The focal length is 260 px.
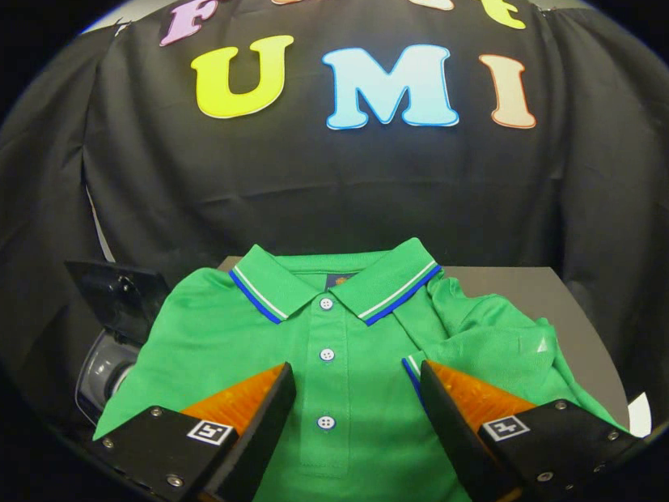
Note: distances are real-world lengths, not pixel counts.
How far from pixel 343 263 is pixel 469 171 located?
578mm

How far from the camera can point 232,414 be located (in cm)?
8.6

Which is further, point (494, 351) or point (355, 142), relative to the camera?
point (355, 142)

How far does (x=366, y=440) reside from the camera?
104mm

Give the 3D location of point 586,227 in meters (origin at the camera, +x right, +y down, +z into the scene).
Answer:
(0.708, -0.084, 0.491)

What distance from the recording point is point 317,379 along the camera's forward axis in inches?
5.66

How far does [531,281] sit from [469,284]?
7.1 cm

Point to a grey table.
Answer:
(548, 304)

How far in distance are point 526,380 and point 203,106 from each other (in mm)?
919

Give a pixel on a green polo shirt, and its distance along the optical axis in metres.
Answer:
[321,336], 0.175 metres

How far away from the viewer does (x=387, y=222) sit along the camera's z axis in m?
0.751

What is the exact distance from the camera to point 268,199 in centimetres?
74.5

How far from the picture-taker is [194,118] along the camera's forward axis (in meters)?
0.620

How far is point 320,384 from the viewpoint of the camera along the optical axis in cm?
14.1

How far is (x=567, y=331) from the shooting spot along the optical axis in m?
0.146

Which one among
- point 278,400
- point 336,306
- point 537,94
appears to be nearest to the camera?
point 278,400

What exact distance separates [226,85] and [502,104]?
781 millimetres

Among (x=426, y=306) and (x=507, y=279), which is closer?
(x=426, y=306)

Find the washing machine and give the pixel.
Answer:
[107,360]

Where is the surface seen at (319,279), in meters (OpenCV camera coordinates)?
(-0.014, 0.029, 0.234)
